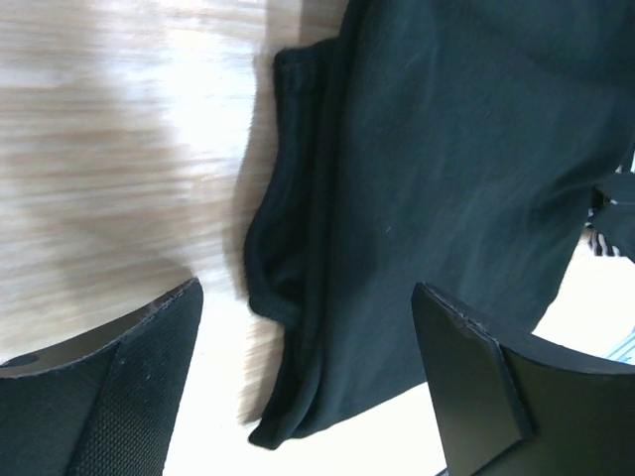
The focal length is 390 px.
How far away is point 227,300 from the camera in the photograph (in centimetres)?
16.3

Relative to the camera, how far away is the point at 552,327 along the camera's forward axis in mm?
393

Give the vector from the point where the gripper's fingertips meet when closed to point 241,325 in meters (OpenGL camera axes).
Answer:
(-0.031, -0.020, -0.023)

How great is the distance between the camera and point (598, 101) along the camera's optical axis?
193 mm

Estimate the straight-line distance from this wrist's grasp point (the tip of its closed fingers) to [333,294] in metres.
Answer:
0.01

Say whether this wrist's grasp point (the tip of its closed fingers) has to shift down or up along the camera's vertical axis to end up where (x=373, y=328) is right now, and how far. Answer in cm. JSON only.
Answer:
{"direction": "down", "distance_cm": 2.2}

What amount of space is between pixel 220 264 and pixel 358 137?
73mm

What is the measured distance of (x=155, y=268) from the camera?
14.0cm

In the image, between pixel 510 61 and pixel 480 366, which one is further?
pixel 510 61

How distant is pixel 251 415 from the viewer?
0.651ft

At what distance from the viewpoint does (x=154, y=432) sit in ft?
0.33

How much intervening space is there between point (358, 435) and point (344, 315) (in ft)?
0.48

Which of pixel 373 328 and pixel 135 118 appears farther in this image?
pixel 373 328

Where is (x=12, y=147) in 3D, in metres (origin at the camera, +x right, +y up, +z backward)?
(-0.083, 0.025, -0.105)

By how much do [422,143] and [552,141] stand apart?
3.50 inches

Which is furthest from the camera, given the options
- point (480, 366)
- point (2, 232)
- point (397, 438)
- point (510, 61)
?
point (397, 438)

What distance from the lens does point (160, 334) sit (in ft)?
0.34

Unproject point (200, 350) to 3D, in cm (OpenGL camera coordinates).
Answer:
(-5.0, -4.7, -16.5)

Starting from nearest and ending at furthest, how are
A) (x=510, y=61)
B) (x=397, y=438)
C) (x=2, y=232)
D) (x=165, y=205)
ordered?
(x=2, y=232) → (x=165, y=205) → (x=510, y=61) → (x=397, y=438)

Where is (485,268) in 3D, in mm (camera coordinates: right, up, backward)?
(94, -16, -217)

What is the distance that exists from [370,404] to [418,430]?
13.5cm

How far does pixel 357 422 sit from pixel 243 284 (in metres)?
0.15

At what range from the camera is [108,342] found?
85mm

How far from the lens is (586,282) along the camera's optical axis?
39.9 cm

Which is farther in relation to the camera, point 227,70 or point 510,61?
point 510,61

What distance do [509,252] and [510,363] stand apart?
163 mm

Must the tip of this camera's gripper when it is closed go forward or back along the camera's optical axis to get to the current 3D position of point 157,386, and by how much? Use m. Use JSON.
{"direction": "back", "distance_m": 0.047}
